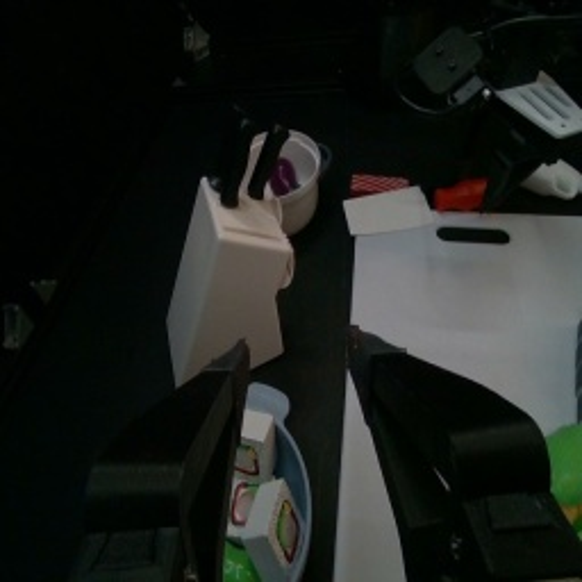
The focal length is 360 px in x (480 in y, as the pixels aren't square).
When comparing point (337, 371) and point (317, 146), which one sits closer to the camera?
point (337, 371)

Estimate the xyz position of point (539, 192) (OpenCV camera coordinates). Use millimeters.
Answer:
(294, -90, 418)

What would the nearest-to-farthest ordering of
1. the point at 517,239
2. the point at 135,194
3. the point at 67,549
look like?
the point at 67,549 < the point at 517,239 < the point at 135,194

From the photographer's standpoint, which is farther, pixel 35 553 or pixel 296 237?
pixel 296 237

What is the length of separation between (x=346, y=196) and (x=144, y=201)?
0.281m

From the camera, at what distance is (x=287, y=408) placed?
273 millimetres

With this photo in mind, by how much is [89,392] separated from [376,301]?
0.973 ft

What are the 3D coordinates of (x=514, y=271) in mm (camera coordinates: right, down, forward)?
(231, -17, 366)

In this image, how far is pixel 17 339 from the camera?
1.233ft

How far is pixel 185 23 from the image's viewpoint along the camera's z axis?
0.683 metres

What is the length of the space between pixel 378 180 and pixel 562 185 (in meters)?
0.210

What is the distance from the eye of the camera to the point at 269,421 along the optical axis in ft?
0.850

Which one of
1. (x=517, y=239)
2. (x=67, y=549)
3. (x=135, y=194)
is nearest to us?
(x=67, y=549)

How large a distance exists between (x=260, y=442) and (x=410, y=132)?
1.342 feet

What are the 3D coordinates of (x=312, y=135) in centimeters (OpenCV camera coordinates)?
(3.1, -17.9, 53.5)

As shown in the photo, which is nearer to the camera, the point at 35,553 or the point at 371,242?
the point at 35,553

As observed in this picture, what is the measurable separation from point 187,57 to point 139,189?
0.294 metres

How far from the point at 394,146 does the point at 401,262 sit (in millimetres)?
169

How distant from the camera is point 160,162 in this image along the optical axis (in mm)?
545

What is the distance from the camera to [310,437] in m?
0.305

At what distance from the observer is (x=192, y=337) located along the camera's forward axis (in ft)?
0.982

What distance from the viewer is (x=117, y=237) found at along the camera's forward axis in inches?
18.38

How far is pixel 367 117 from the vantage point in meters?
0.542
